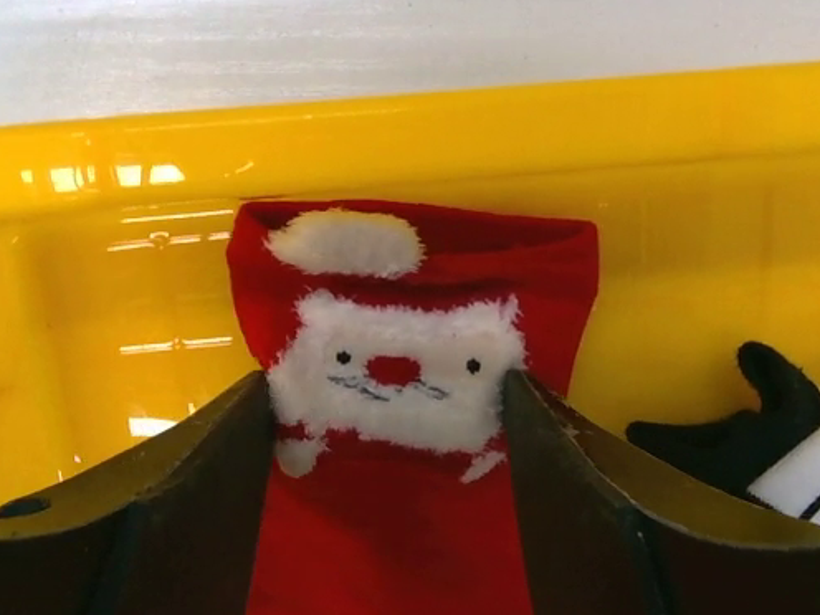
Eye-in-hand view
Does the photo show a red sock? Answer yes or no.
Yes

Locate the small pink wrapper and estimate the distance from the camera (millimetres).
I don't see the small pink wrapper anywhere in the frame.

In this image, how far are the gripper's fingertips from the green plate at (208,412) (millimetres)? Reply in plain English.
I don't see any green plate in this image.

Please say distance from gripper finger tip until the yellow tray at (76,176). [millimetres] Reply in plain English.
85 mm from the fingertips.

